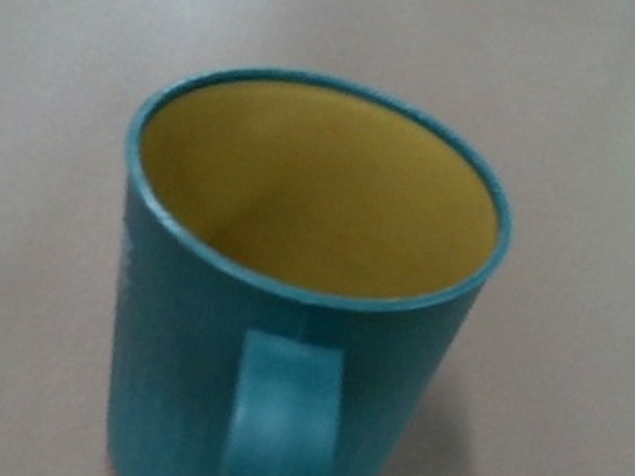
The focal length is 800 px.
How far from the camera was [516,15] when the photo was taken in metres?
0.553

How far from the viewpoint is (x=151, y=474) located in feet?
0.596

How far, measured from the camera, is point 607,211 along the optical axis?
0.379 meters

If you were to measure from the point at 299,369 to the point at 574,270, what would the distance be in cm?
22.5

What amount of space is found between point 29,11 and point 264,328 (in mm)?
312

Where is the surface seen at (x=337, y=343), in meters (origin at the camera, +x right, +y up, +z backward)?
(0.003, -0.019, -0.142)

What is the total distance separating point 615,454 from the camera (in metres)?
0.258

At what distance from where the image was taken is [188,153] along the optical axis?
190 millimetres

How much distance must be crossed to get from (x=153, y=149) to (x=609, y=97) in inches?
14.76

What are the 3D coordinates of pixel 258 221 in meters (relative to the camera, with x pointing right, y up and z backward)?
(-0.016, 0.004, -0.216)

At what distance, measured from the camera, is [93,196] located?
0.960 ft

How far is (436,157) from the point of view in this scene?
0.194 metres

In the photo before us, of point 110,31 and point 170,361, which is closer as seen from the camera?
point 170,361

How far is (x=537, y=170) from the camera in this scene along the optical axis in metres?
0.393

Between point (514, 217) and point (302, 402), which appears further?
point (514, 217)

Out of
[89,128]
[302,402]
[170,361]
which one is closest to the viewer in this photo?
[302,402]

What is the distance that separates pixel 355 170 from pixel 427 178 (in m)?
0.020

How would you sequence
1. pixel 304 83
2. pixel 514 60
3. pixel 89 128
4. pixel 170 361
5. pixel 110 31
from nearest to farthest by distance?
pixel 170 361 < pixel 304 83 < pixel 89 128 < pixel 110 31 < pixel 514 60

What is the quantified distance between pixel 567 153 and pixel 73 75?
0.796 ft

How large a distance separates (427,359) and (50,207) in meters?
0.171

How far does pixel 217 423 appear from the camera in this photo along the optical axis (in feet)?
0.519

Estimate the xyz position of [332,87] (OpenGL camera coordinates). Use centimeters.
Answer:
(0.3, 3.6, -20.1)

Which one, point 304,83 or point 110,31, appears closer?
point 304,83
